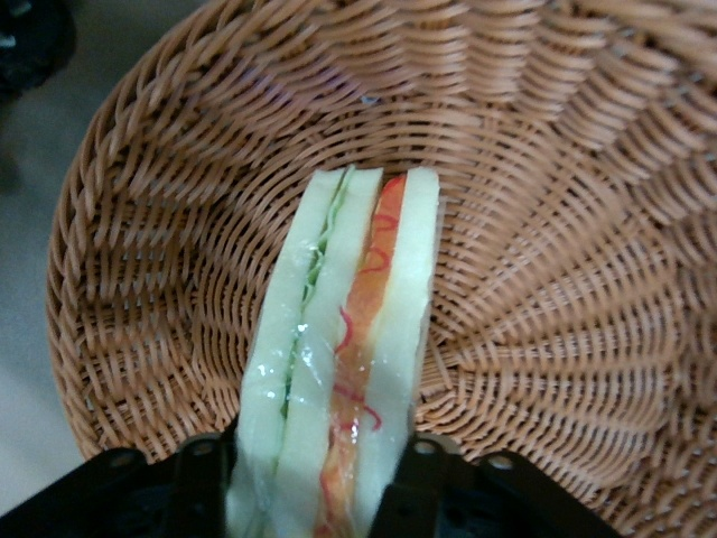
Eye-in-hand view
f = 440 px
The sandwich at (346, 335) closer than the woven basket at (538, 225)?

yes

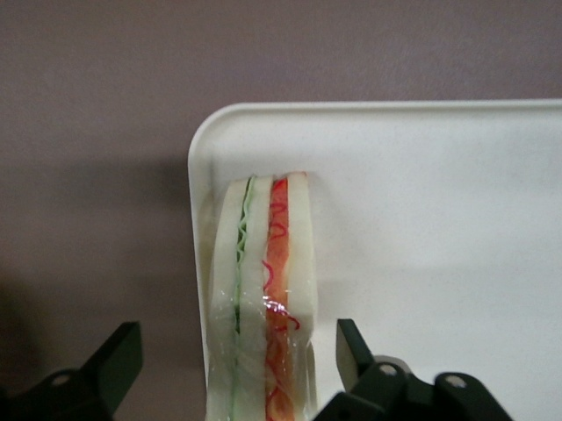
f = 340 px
The cream tray at (421, 202) closer than the sandwich at (264, 289)?

no

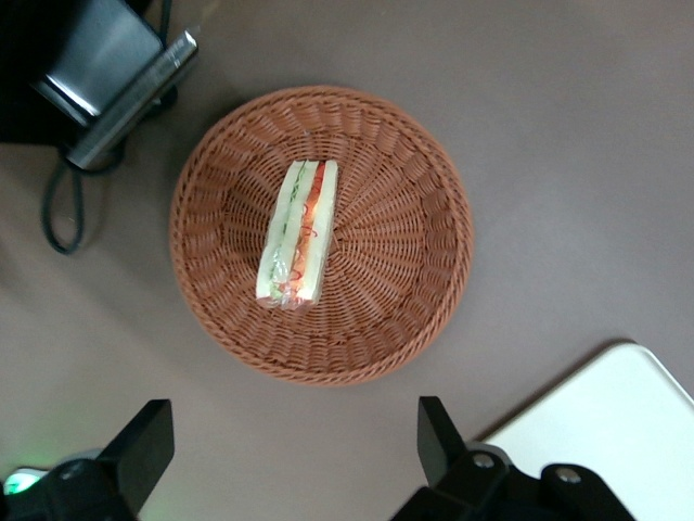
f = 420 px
The sandwich at (298, 230) closer than the tray at (607, 418)?

yes

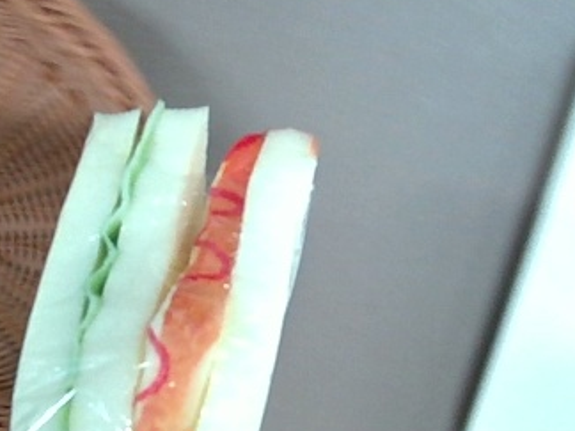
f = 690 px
The wrapped sandwich at (157, 382) closer than the spot at (103, 57)?

yes

